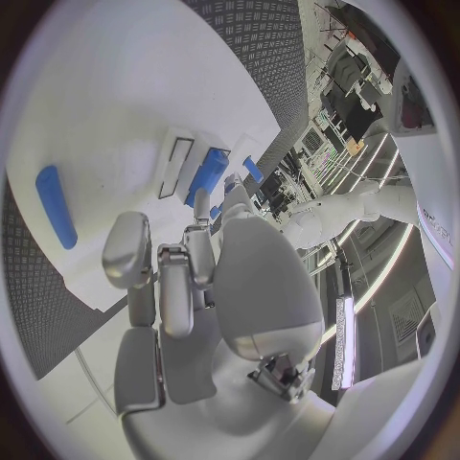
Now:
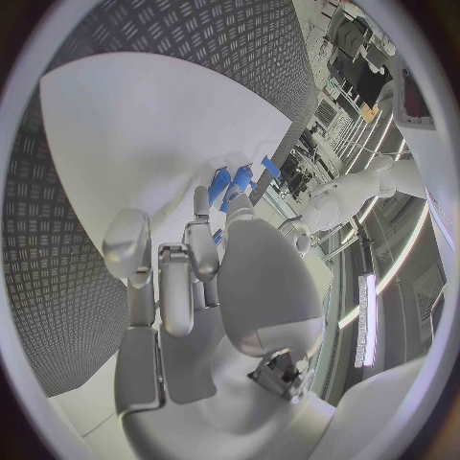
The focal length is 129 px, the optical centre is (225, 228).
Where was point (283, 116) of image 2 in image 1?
[274, 120]
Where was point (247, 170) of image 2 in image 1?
[223, 157]
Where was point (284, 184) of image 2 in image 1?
[265, 202]
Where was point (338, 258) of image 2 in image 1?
[314, 280]
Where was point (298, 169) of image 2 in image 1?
[281, 189]
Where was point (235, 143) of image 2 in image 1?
[213, 119]
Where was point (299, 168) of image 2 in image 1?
[282, 188]
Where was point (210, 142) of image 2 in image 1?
[180, 101]
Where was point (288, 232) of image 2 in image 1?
hidden
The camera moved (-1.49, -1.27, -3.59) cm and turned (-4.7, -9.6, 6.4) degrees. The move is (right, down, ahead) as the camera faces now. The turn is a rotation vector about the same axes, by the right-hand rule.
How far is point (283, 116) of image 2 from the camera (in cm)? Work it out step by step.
Same point in image 1: (274, 120)
Lens distortion: too large to triangulate
Depth: about 19.7 cm
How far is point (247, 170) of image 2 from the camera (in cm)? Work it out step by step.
Same point in image 1: (223, 157)
Lens distortion: too large to triangulate
Depth: about 15.9 cm
